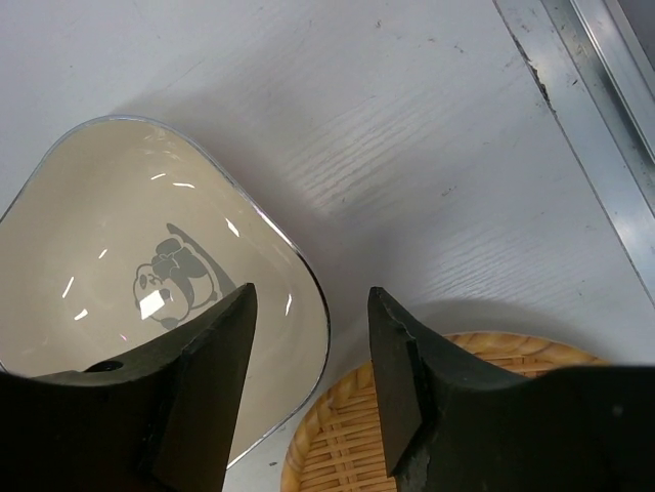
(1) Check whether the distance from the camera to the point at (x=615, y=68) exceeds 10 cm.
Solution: yes
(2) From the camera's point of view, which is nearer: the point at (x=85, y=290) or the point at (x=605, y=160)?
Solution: point at (x=605, y=160)
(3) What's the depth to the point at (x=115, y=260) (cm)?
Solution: 19.8
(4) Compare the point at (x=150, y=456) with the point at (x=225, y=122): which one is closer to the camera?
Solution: point at (x=150, y=456)
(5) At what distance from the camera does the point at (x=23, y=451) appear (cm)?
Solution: 3.9
